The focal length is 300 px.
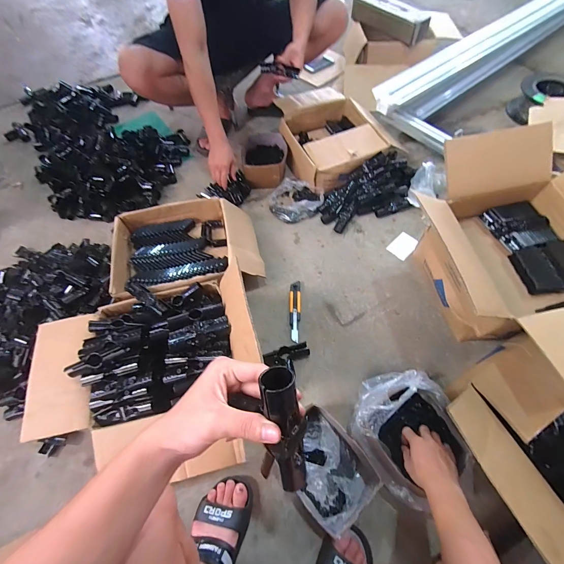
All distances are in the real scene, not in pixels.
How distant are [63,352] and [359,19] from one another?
6.012 feet

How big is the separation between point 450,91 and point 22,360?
1.707 meters

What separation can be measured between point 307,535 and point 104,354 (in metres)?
0.578

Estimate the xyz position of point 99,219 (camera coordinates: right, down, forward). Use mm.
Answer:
(-655, -223, 1062)

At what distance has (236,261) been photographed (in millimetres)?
663

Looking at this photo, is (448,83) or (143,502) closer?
(143,502)

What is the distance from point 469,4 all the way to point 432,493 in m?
2.558

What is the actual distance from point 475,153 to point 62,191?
1.278m

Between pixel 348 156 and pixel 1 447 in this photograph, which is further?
pixel 348 156

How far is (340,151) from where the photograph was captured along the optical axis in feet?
3.316

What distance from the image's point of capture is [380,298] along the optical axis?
0.884m

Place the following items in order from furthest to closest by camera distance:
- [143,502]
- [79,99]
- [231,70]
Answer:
[79,99] → [231,70] → [143,502]

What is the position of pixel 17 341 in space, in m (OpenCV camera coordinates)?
(-0.684, 0.154, 0.766)

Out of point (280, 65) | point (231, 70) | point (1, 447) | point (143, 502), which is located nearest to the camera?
point (143, 502)

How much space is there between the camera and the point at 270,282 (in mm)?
924

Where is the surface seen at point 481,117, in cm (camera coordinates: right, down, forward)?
(81.6, -67.5, 121.2)

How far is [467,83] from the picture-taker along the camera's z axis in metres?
1.219

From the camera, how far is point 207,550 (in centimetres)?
57.0

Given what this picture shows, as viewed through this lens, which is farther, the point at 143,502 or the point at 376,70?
the point at 376,70

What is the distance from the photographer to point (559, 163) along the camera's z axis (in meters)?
0.992

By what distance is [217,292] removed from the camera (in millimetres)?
779

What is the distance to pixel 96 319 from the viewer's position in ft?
2.414

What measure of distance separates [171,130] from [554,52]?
1.889 metres
